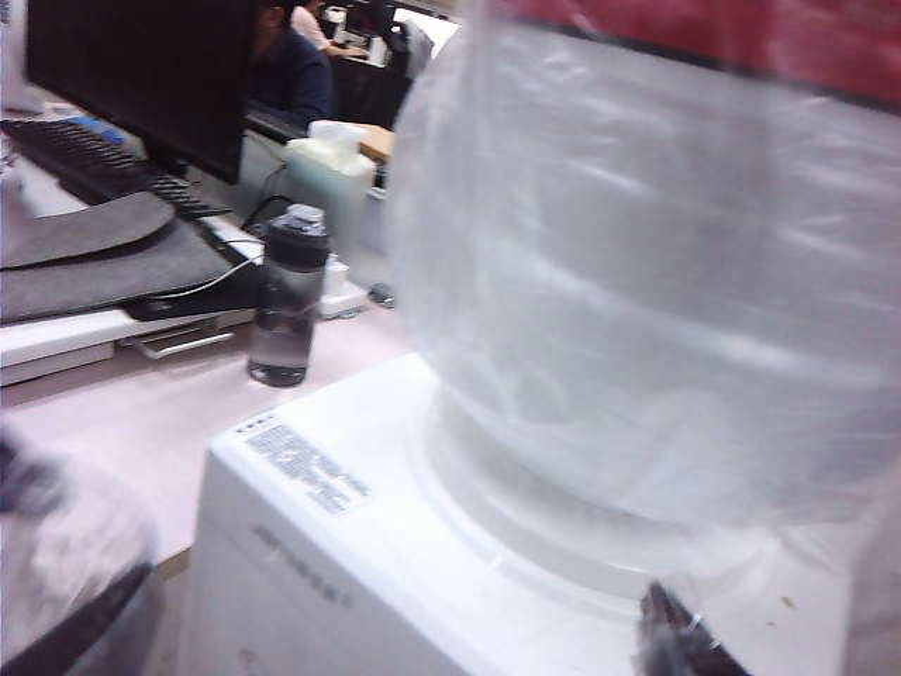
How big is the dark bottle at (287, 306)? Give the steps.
Actual size: about 21.2 cm
Edge pixels: (276, 386), (303, 206)
Apparent size = sqrt((303 - 276)^2 + (386 - 206)^2) = 182 px
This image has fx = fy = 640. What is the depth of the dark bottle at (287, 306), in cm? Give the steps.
Depth = focal length * actual size / apparent size = 640 * 21.2 / 182 = 74.5 cm
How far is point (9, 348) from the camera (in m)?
0.60
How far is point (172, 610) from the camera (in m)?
0.53
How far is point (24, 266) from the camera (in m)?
0.70
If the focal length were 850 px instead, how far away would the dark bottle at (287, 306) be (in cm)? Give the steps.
Depth = focal length * actual size / apparent size = 850 * 21.2 / 182 = 99.0 cm
